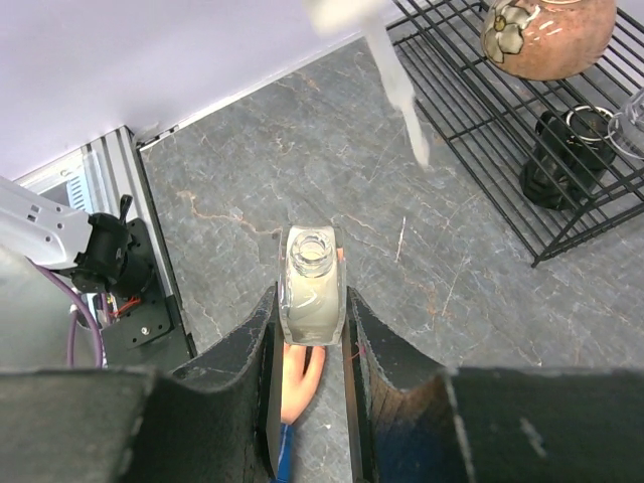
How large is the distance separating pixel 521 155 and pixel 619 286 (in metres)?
0.21

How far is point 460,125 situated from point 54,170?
70.4 centimetres

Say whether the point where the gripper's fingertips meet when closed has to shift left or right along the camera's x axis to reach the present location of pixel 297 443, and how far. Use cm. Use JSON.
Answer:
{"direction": "left", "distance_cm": 2.5}

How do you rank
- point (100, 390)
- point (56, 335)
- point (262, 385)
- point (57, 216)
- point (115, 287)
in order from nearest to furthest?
point (100, 390) → point (262, 385) → point (57, 216) → point (115, 287) → point (56, 335)

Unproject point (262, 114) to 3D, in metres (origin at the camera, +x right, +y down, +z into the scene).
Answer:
(-0.099, -0.219, 0.672)

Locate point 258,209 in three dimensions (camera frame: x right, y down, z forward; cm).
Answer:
(-9.4, -4.9, 59.6)

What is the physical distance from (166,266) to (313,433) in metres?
0.32

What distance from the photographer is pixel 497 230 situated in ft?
1.68

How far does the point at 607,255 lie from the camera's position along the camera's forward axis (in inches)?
18.62

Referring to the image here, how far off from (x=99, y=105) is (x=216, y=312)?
0.42 meters

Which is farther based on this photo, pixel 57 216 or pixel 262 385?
pixel 57 216

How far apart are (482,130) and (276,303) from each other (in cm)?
53.8

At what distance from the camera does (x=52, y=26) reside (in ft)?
1.78

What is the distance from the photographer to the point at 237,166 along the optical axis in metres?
0.64

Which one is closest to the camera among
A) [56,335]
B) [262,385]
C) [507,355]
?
[262,385]

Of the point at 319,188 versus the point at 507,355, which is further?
the point at 319,188

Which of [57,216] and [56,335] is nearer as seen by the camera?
[57,216]

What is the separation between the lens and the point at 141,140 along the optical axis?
0.73m

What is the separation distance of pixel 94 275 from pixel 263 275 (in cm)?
20.8

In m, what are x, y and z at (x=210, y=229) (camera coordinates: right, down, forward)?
(-0.166, -0.019, 0.598)

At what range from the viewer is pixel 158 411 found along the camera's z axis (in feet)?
0.12

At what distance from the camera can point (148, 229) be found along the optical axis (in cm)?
61.3

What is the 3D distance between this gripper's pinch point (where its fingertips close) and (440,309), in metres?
0.38

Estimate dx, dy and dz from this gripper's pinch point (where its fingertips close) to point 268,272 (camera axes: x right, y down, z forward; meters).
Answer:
(-0.071, 0.021, 0.403)

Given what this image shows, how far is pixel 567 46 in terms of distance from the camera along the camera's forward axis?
1.271ft

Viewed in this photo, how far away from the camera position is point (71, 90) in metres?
0.63

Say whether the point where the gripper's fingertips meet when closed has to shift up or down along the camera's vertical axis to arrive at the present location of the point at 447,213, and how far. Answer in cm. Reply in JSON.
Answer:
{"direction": "up", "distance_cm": 5.9}
